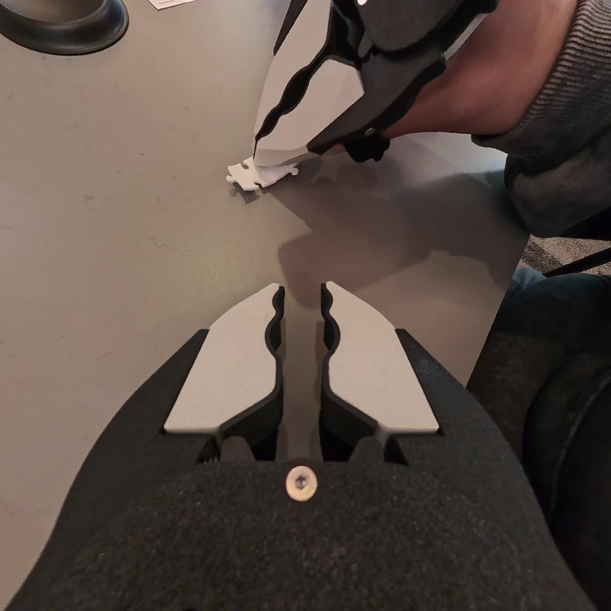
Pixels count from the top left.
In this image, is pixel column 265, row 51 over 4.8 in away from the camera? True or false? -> True.
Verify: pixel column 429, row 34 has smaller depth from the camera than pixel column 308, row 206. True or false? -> True.
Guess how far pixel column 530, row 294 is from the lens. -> 12.3 in.
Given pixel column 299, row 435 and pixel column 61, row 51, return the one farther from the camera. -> Pixel column 61, row 51.
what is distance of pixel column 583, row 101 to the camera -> 5.2 in.
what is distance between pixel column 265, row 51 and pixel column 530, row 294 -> 15.1 in.
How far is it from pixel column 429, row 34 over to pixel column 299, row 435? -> 7.7 in.
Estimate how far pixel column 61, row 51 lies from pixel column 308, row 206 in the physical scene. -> 8.2 in.
